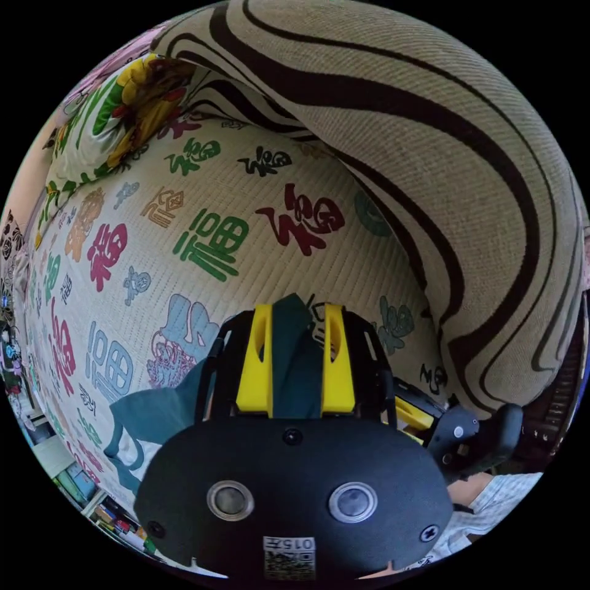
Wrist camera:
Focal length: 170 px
what's the real distance pixel (x=342, y=172) to pixel (x=342, y=299)
Tell me briefly.
It's about 19 cm.
Please report the distance between the lens and pixel (x=342, y=172). Tell me briefly.
The depth is 21 cm.
From the camera, how far is pixel (x=342, y=299)? Tell me briefly.
It's about 19 cm away.
Estimate how far from the lens pixel (x=352, y=307) is. Tell me briefly.
Pixel (x=352, y=307) sits about 19 cm away.
